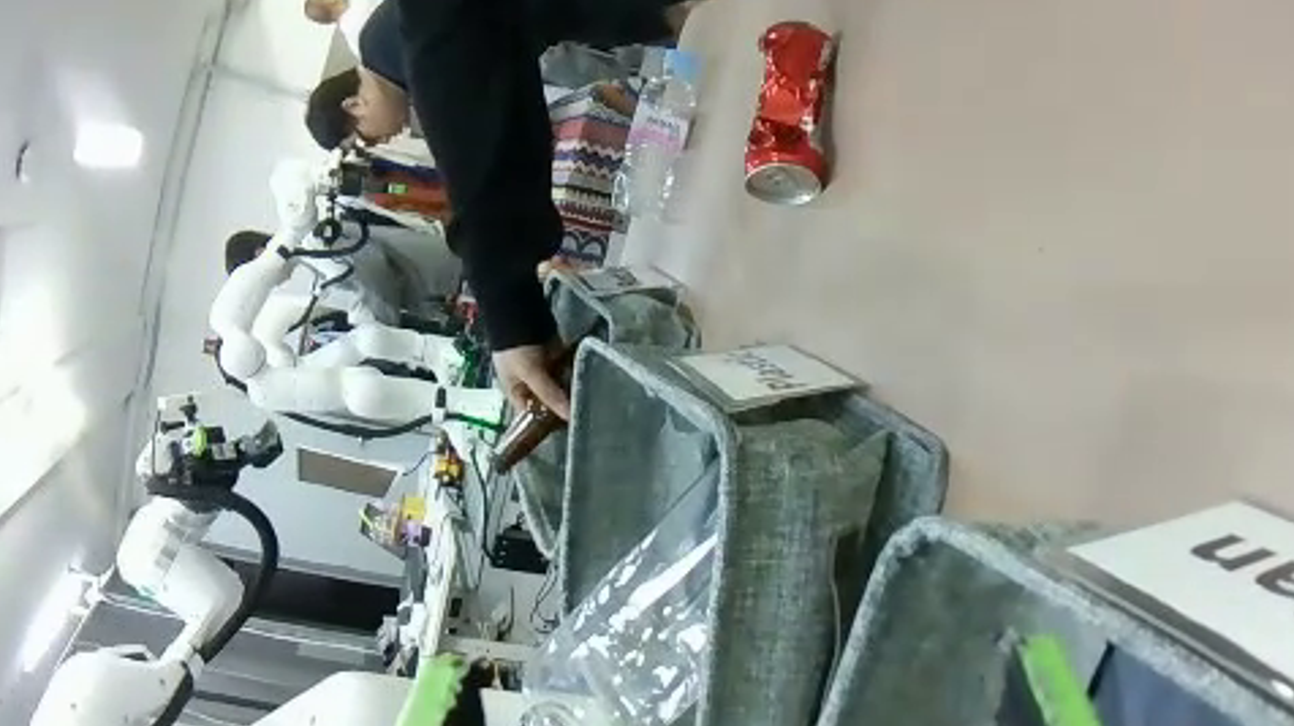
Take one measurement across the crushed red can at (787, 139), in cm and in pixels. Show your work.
Physical size ≈ 12.6 cm
Edges: (785, 203), (793, 23)
Size in the image = √((793 - 785)² + (203 - 23)²) = 180 px
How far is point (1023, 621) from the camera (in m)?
0.350
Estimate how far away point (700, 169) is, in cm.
89.9
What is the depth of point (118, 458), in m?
4.827
